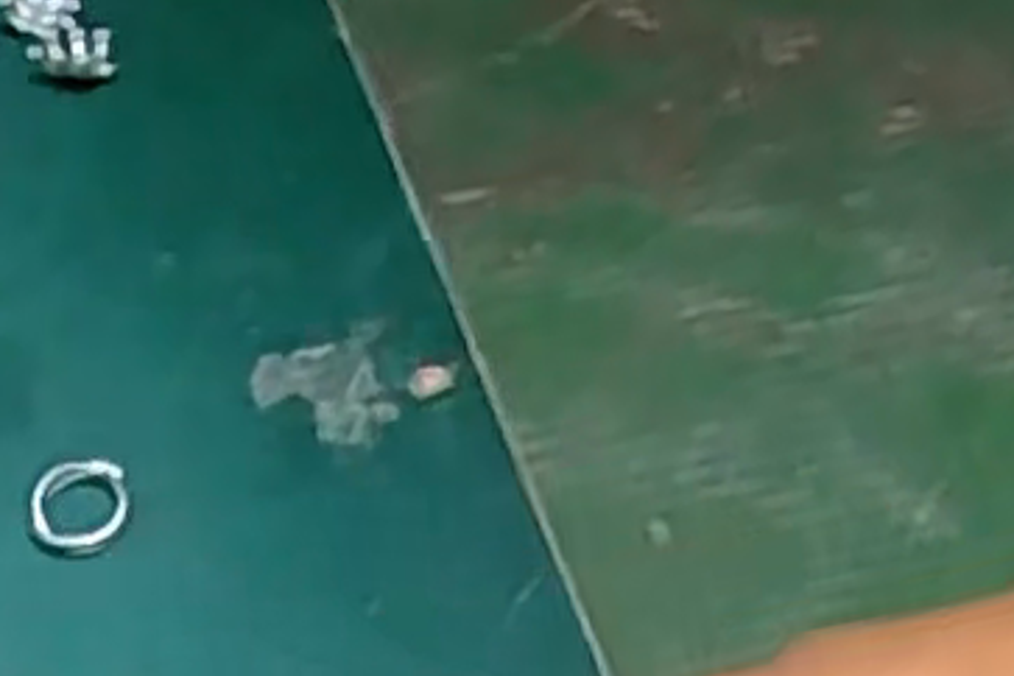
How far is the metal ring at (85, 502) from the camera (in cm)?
39.2
